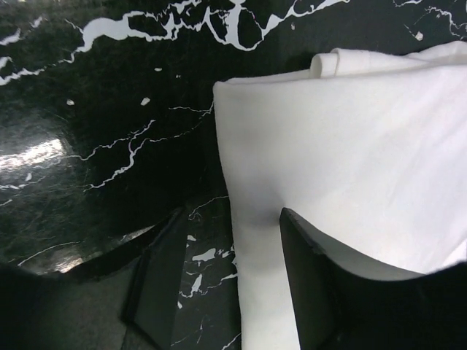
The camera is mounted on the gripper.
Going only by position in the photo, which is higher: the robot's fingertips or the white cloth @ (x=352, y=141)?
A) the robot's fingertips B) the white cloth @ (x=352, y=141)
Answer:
B) the white cloth @ (x=352, y=141)
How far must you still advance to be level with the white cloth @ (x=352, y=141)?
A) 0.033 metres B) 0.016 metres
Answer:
A) 0.033 metres
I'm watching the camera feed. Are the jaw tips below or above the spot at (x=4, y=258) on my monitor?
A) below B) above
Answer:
B) above
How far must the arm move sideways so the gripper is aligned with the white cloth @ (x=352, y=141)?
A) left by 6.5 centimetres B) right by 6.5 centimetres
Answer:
B) right by 6.5 centimetres
